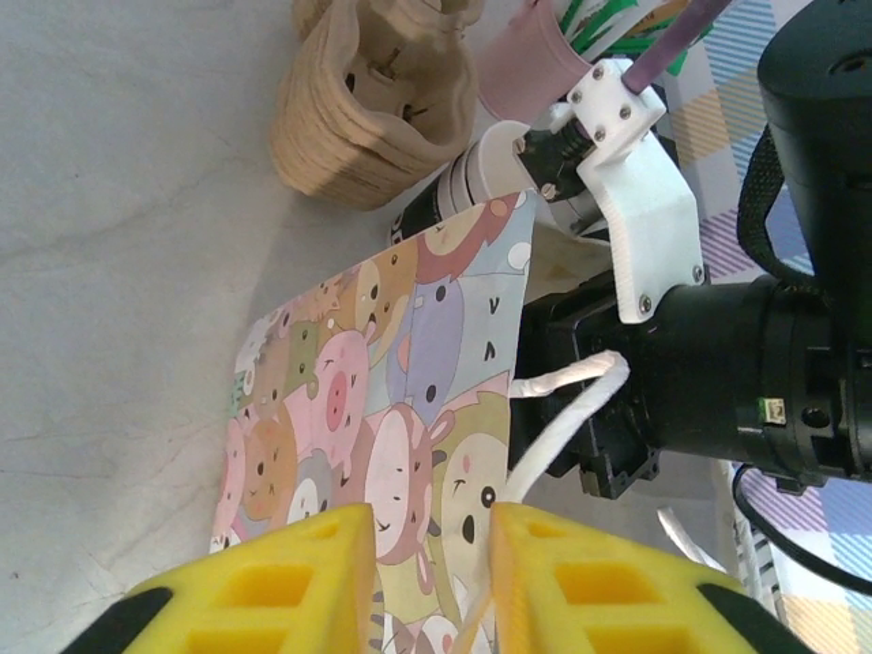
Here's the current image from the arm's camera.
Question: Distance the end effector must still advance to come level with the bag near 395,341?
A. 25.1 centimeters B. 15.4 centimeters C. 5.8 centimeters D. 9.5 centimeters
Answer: D. 9.5 centimeters

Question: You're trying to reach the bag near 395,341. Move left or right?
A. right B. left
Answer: B. left

